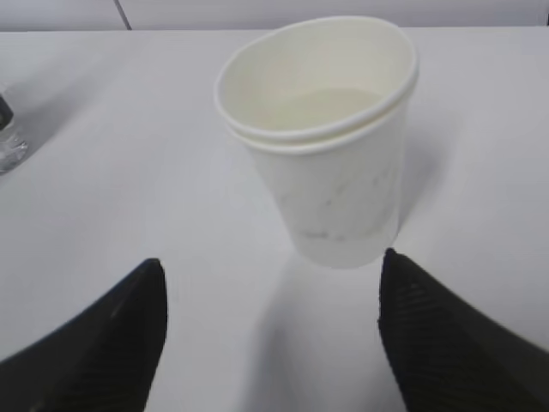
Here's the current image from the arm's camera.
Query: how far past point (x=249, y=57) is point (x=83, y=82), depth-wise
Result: Compared with point (x=249, y=57), point (x=83, y=82) is farther from the lens by 23.6 centimeters.
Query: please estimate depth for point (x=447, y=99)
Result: Along the camera's viewing axis, point (x=447, y=99) is 26.1 centimeters out.
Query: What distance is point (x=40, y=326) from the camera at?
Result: Seen from the camera, point (x=40, y=326) lies at a depth of 21.3 centimeters.
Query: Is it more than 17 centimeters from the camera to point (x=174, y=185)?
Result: yes
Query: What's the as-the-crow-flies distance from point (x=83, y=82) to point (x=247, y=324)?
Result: The 3D distance between point (x=83, y=82) and point (x=247, y=324) comes to 32.5 centimeters.
